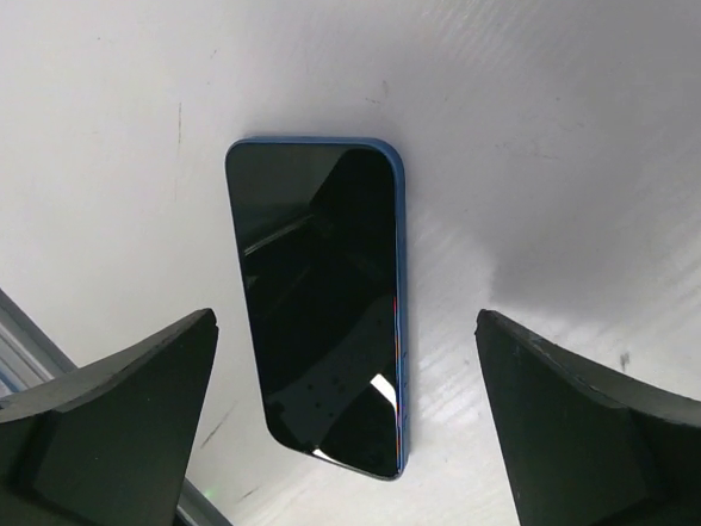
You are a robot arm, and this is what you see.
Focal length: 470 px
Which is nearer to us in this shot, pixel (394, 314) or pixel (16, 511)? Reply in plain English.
Pretty sure it's pixel (16, 511).
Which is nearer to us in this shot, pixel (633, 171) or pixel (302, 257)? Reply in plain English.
Pretty sure it's pixel (633, 171).
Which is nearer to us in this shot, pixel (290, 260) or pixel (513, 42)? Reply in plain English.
Pretty sure it's pixel (513, 42).
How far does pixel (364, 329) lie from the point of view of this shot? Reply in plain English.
Its depth is about 17.6 cm.
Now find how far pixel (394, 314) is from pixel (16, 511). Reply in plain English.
They're about 12.1 cm apart.
